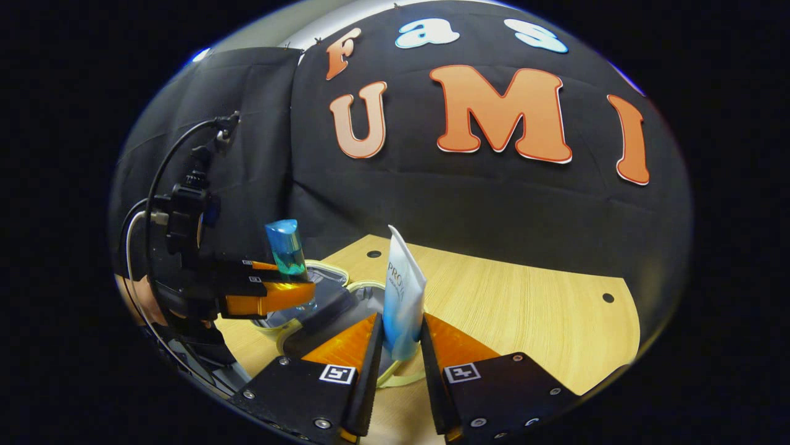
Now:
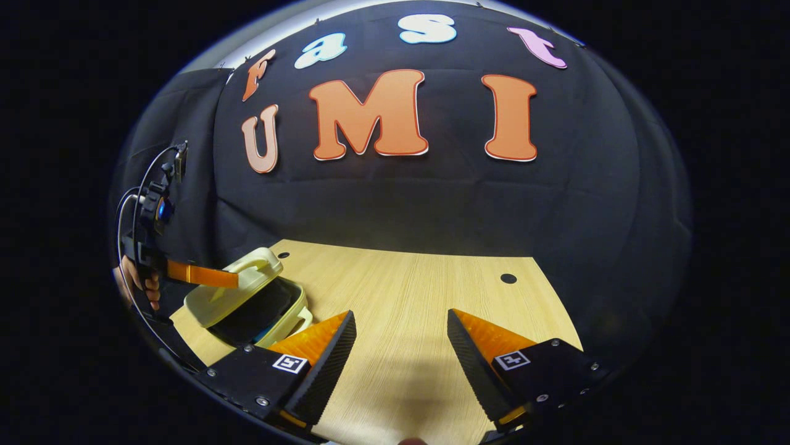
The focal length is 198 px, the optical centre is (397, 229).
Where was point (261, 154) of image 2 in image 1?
[360, 137]
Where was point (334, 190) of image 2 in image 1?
[458, 188]
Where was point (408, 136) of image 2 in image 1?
[552, 141]
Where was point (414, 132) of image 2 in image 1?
[559, 138]
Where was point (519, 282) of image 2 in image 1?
[615, 303]
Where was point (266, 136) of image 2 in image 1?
[369, 117]
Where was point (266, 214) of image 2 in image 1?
[357, 206]
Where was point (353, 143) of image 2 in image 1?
[491, 138]
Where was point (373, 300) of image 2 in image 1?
[494, 315]
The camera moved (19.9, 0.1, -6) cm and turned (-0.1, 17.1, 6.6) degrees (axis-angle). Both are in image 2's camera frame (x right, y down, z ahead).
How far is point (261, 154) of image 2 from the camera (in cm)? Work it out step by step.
In image 1: (360, 137)
Lens distortion: too large to triangulate
Depth ≈ 59.1 cm
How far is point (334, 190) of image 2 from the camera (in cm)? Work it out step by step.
In image 1: (458, 188)
Lens distortion: too large to triangulate
Depth ≈ 60.8 cm
